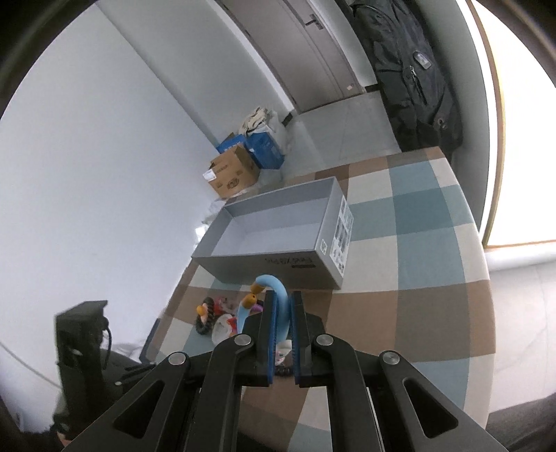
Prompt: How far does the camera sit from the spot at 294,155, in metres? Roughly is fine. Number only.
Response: 1.51

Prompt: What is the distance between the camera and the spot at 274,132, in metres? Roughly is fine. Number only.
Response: 1.44

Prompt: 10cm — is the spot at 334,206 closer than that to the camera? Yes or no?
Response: No.

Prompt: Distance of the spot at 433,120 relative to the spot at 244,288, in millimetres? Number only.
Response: 456

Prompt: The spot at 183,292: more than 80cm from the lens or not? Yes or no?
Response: No.

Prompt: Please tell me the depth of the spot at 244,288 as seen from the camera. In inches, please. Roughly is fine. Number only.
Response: 11

